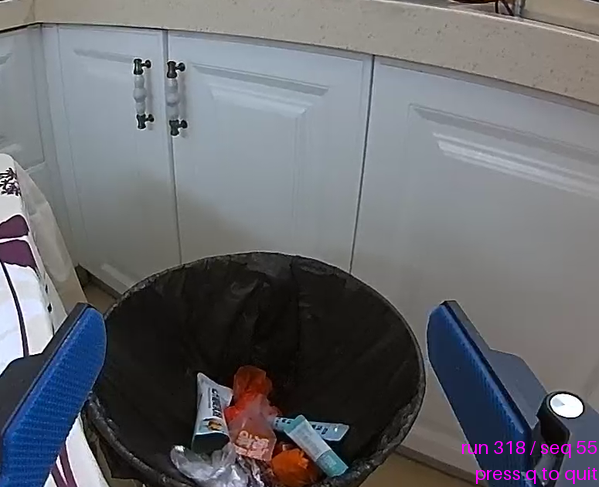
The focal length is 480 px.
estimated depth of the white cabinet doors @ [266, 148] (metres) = 0.651
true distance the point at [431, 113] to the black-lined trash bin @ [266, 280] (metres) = 0.255
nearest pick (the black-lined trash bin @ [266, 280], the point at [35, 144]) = black-lined trash bin @ [266, 280]
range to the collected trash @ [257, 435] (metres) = 0.420
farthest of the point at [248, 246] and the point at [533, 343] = point at [248, 246]
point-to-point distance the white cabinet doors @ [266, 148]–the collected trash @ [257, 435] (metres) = 0.388
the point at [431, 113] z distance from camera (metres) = 0.501
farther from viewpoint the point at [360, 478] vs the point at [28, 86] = point at [28, 86]
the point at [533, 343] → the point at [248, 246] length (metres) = 0.452
